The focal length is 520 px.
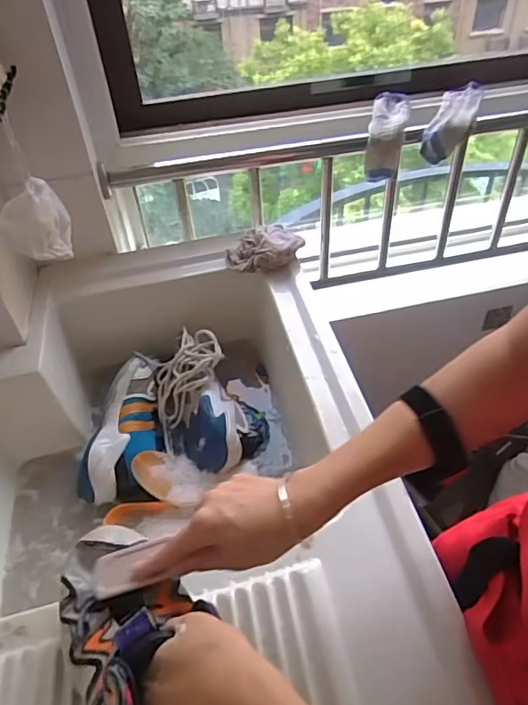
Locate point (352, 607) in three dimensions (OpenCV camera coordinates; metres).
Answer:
(0.080, 0.229, 0.489)

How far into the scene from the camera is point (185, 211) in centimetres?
100.8

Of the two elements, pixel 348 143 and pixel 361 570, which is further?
pixel 348 143

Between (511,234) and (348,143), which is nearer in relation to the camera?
(348,143)

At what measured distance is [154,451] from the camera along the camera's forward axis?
76.9 centimetres

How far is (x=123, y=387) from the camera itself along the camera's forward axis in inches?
32.19

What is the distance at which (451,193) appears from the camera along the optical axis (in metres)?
1.001

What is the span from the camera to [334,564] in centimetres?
51.6

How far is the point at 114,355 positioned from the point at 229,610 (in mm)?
551

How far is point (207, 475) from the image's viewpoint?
29.71 inches

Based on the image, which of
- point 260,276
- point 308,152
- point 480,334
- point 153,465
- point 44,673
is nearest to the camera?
point 44,673

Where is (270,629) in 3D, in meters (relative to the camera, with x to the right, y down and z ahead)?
(0.006, 0.245, 0.483)

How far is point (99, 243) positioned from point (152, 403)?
30.9cm

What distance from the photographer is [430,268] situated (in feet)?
4.013

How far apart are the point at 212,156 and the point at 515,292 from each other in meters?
0.817

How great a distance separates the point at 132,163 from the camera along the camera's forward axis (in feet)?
2.957

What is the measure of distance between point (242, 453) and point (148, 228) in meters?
0.618

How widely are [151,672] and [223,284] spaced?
643 mm

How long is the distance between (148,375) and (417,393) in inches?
20.05

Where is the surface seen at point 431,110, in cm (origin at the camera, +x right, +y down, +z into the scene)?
(32.9, -47.5, 98.2)

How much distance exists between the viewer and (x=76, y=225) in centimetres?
87.6

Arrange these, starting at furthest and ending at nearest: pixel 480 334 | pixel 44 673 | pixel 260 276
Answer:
pixel 480 334, pixel 260 276, pixel 44 673

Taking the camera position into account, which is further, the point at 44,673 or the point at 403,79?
the point at 403,79
